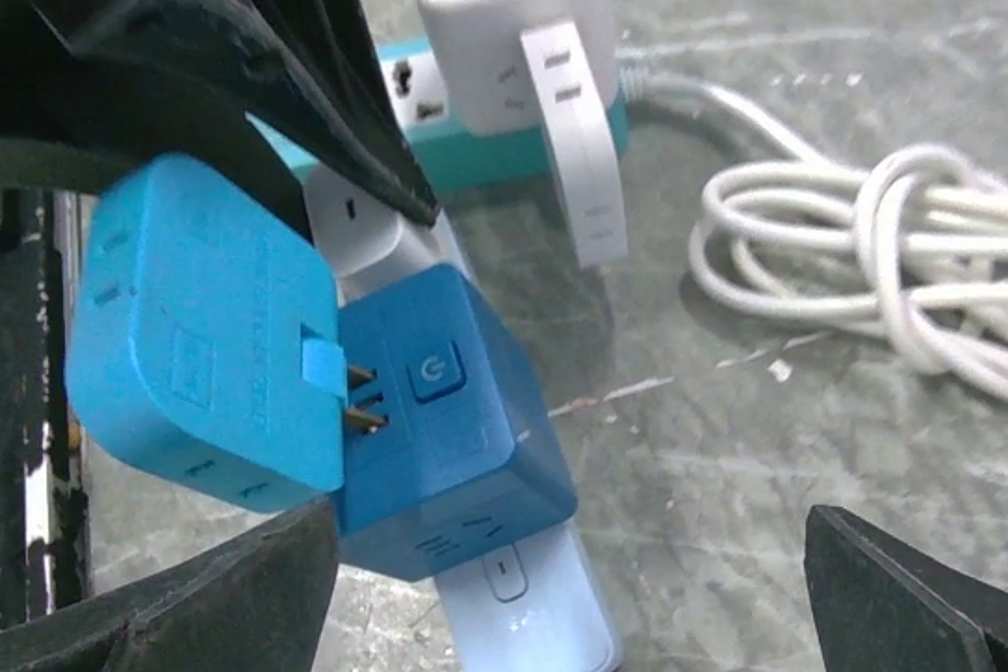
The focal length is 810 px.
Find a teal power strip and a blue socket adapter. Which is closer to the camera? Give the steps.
Teal power strip: at (465, 158), depth: about 30.5 cm
Blue socket adapter: at (203, 370), depth: about 14.5 cm
Depths: 14.5 < 30.5
Closer: blue socket adapter
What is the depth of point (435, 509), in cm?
19.2
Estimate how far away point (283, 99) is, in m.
0.17
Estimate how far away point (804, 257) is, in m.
0.29
